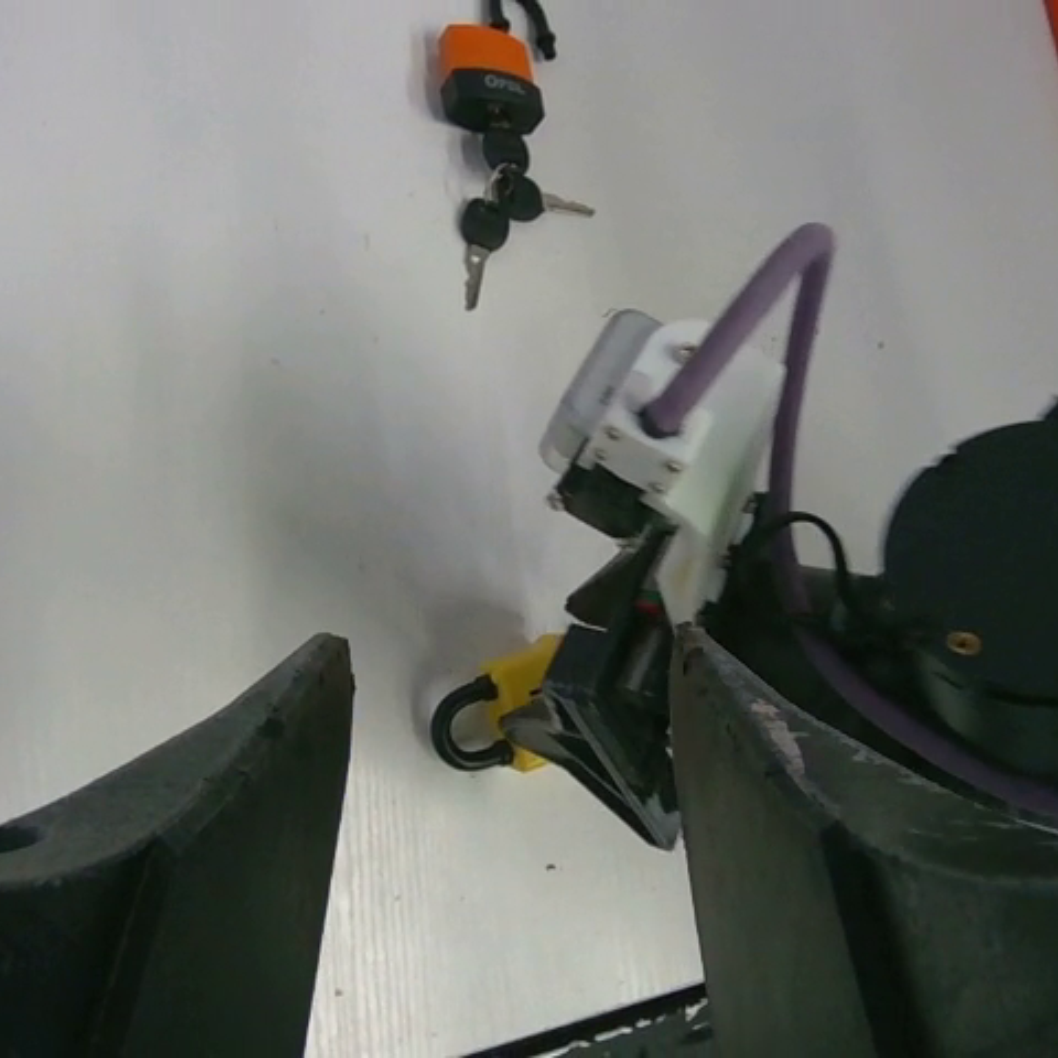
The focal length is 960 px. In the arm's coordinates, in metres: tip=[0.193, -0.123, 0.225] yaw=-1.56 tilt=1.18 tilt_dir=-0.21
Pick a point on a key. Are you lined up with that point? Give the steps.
Key: pixel (483, 221)
Spot straight below the gripper: (223, 717)
Offset right in the picture ≈ 0.099 m
Offset up in the picture ≈ 0.221 m
Picture right, in the arm's axes = (cos(yaw), sin(yaw)) = (cos(-1.56), sin(-1.56)) = (0.011, -1.000)
Picture up, in the arm's axes = (-sin(yaw), cos(yaw)) = (1.000, 0.011)
Move = offset right * picture right + offset up * picture up = 0.099 * (0.011, -1.000) + 0.221 * (1.000, 0.011) = (0.222, -0.097) m
New position = tip + move = (0.193, -0.123) + (0.222, -0.097) = (0.415, -0.220) m
Distance to move = sqrt(0.222^2 + (-0.097)^2) = 0.242 m
Lined up (within 0.02 m)? 0.242 >= 0.02, so no
